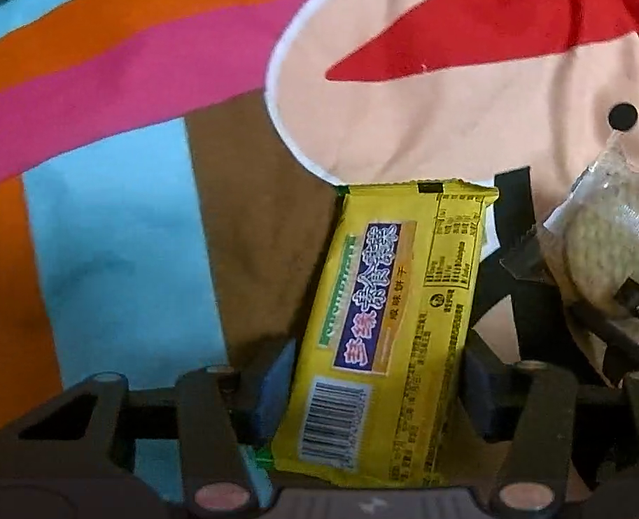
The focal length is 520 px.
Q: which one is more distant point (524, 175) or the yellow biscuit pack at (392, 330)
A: point (524, 175)
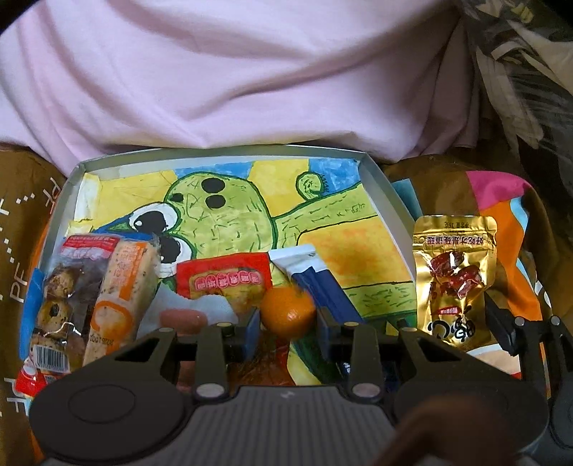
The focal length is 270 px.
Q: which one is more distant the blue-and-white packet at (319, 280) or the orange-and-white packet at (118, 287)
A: the blue-and-white packet
